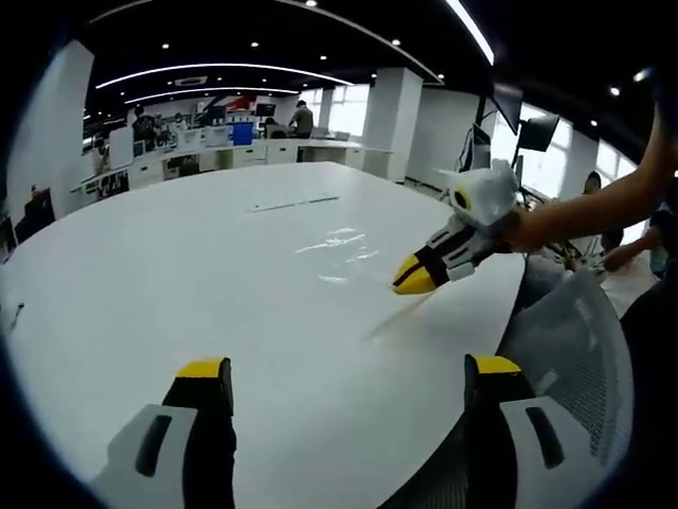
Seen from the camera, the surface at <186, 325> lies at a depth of 22.4 centimeters.
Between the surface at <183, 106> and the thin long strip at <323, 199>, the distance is 727.9 centimeters.
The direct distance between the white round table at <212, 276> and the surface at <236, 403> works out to 21.2 centimeters.
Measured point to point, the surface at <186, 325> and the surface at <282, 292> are 14.6 centimeters apart.
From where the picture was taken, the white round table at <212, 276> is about 31.0 centimeters away.
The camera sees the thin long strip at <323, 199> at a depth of 68.0 centimeters.
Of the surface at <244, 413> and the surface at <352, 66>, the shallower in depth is the surface at <244, 413>.
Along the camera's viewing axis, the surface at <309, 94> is 555.3 centimeters out.
